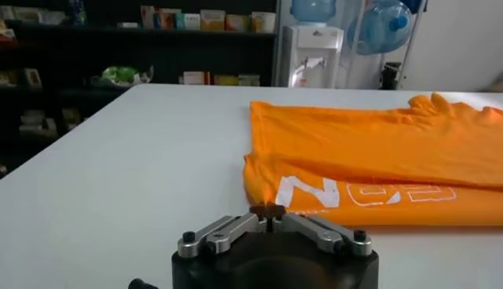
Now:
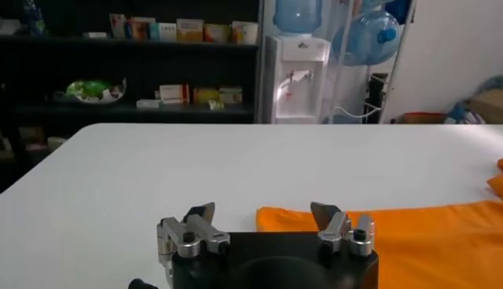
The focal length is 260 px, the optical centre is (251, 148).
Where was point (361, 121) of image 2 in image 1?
hidden
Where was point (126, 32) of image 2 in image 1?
[155, 22]
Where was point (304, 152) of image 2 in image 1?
[308, 104]
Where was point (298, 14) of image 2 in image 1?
[313, 4]
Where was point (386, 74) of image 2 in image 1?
[399, 63]
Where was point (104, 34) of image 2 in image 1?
[136, 24]
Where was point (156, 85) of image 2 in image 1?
[181, 72]
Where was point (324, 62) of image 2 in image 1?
[338, 49]
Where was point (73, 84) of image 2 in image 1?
[108, 69]
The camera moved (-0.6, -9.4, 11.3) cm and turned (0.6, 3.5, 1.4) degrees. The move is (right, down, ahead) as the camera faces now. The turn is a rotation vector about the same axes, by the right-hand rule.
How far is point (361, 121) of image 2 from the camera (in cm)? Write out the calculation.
Same point in image 1: hidden, so can't triangulate
Depth ≈ 178.9 cm
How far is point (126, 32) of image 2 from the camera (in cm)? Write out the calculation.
Same point in image 1: (155, 22)
Lens distortion: small
With the camera's turn undone = (155, 22) rotated by (-0.6, -3.5, -1.4) degrees = (134, 25)
Shift in x = 134 − 126 = 8 px, too small to triangulate
Depth ≈ 148.5 cm
